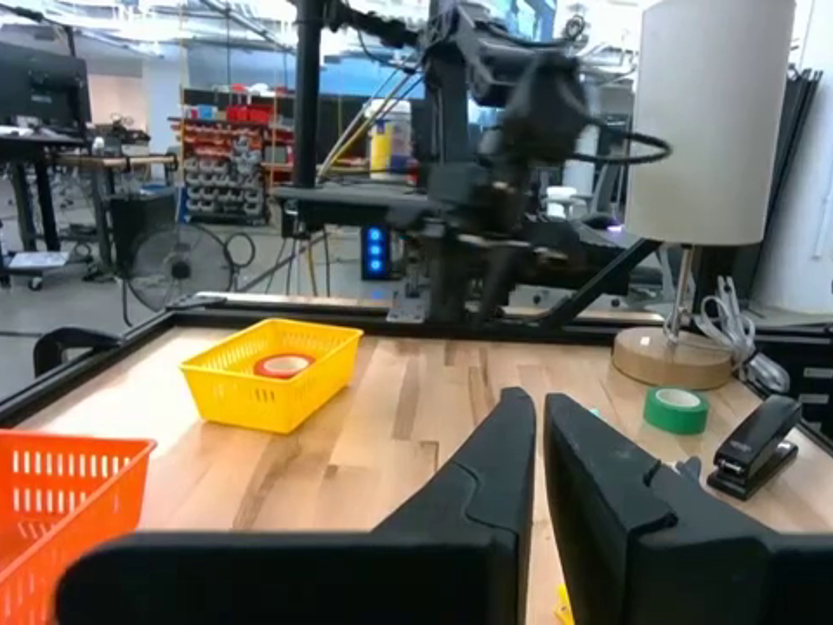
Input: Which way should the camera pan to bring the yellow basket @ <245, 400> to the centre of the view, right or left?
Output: left
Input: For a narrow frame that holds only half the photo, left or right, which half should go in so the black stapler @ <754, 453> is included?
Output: right
